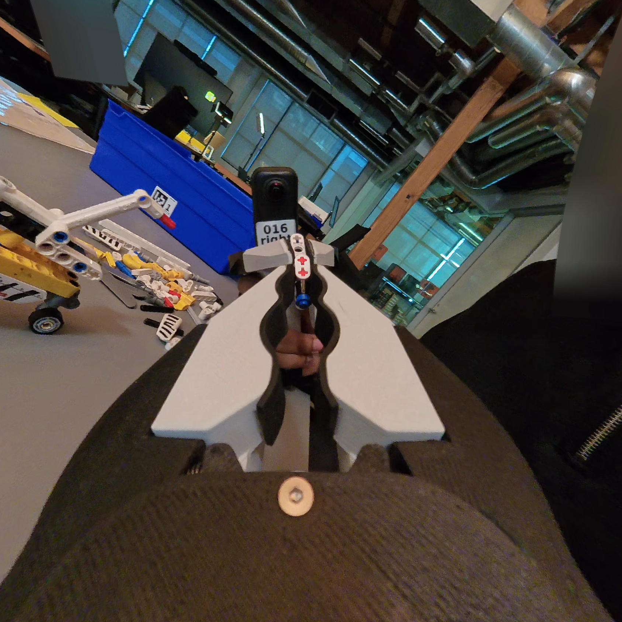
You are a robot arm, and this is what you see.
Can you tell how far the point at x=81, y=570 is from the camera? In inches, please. 1.7 inches
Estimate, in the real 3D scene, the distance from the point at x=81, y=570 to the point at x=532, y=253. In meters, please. 3.493 meters
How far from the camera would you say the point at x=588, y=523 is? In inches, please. 7.7 inches
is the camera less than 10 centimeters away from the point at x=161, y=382 Yep
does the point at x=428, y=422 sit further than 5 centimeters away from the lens Yep
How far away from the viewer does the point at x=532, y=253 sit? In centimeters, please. 279.6 centimeters
